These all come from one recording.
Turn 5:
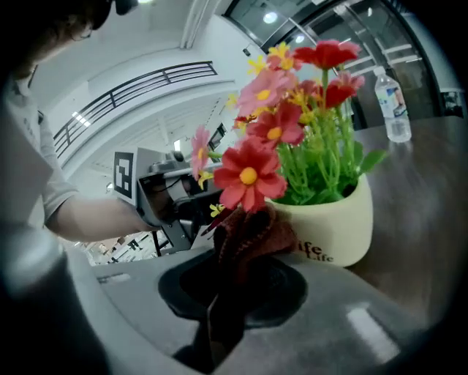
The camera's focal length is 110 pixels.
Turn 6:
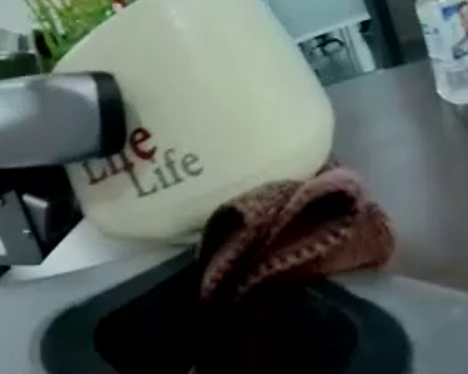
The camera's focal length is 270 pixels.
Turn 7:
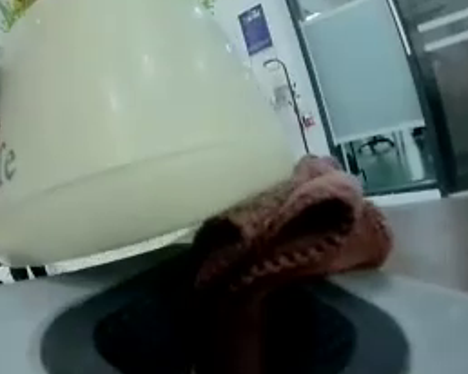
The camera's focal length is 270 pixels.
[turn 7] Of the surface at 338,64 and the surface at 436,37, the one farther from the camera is the surface at 338,64.
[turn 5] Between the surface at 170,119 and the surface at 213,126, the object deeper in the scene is the surface at 213,126.
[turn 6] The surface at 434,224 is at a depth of 0.22 meters.
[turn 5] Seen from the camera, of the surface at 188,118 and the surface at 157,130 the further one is the surface at 188,118.
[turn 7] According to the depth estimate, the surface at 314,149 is 2.37 meters from the camera.
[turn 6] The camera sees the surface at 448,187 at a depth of 0.23 meters.
